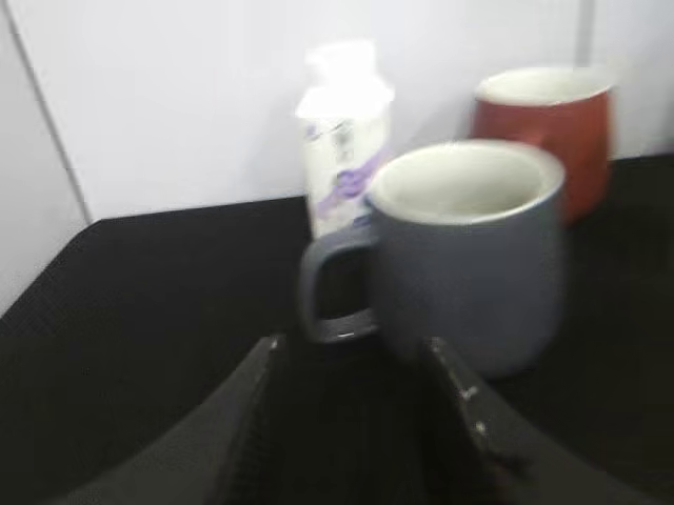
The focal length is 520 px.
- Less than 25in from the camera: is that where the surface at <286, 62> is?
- Yes
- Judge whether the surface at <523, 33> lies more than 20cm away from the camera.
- Yes
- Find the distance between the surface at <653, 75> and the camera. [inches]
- 17.6in
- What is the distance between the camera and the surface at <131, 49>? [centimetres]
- 44.4cm
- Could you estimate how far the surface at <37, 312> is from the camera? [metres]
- 0.351m
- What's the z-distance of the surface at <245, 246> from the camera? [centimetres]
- 39.3cm
